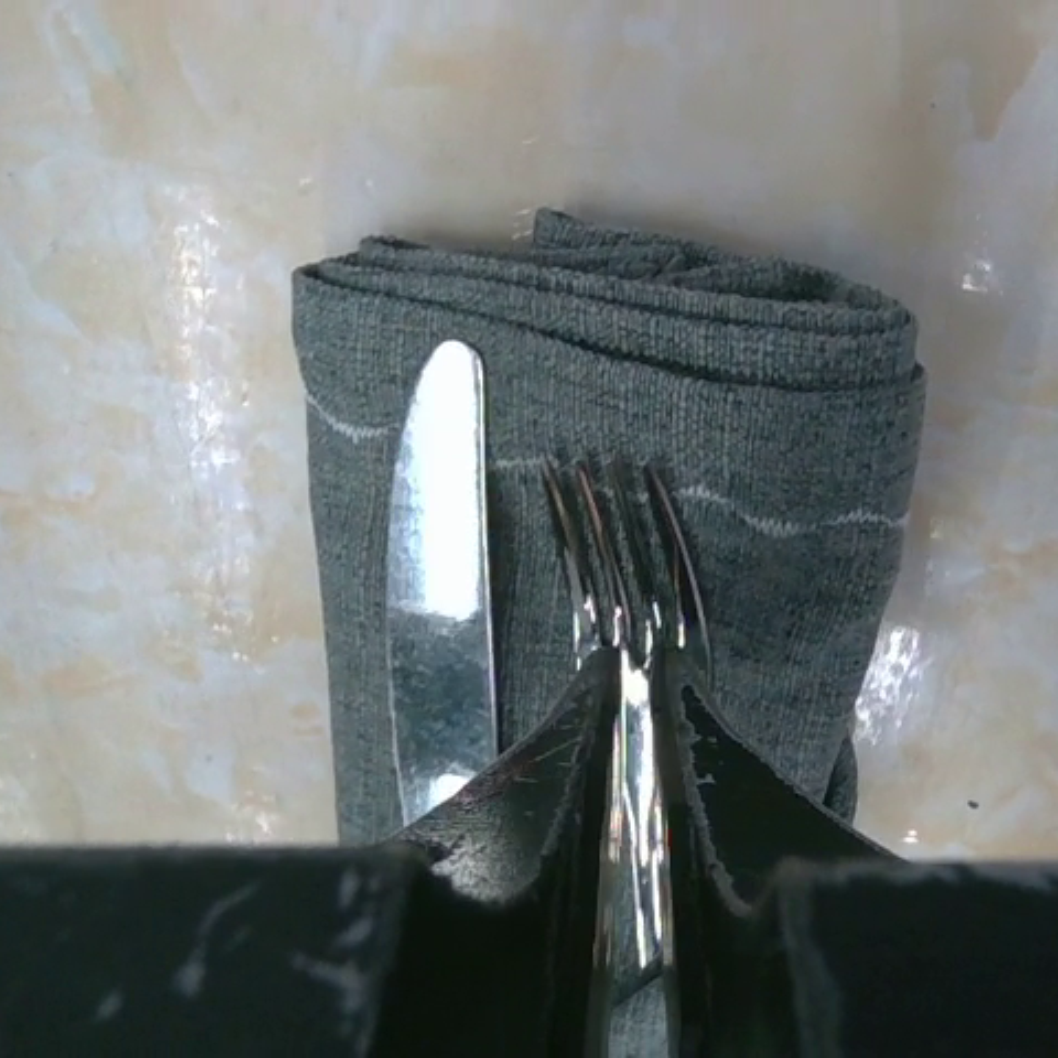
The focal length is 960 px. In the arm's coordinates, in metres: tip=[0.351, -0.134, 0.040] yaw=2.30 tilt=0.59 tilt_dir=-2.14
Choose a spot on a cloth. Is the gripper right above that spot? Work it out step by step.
Cloth: pixel (699, 358)
Spot straight below the gripper: (666, 607)
Error right in the image ~ 0.010 m
Error up in the image ~ 0.049 m
Image right, in the arm's axes = (cos(yaw), sin(yaw)) = (cos(2.30), sin(2.30)) = (-0.666, 0.746)
Image up, in the arm's axes = (-sin(yaw), cos(yaw)) = (-0.746, -0.666)
Move = error right * image right + error up * image up = 0.010 * (-0.666, 0.746) + 0.049 * (-0.746, -0.666) = (-0.043, -0.025) m
Goal = tip + move = (0.351, -0.134) + (-0.043, -0.025) = (0.308, -0.159) m
Length of the move = sqrt((-0.043)**2 + (-0.025)**2) = 0.050 m
Lined up (within 0.02 m)? 0.050 >= 0.02, so no
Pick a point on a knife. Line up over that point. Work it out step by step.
Knife: pixel (446, 732)
Spot straight below the gripper: (666, 607)
Error right in the image ~ -0.035 m
Error up in the image ~ -0.018 m
Image right, in the arm's axes = (cos(yaw), sin(yaw)) = (cos(2.30), sin(2.30)) = (-0.666, 0.746)
Image up, in the arm's axes = (-sin(yaw), cos(yaw)) = (-0.746, -0.666)
Move = error right * image right + error up * image up = -0.035 * (-0.666, 0.746) + (-0.018) * (-0.746, -0.666) = (0.037, -0.014) m
Goal = tip + move = (0.351, -0.134) + (0.037, -0.014) = (0.388, -0.148) m
Length of the move = sqrt(0.037**2 + (-0.014)**2) = 0.040 m
Lined up already (within 0.02 m)? 0.040 >= 0.02, so no
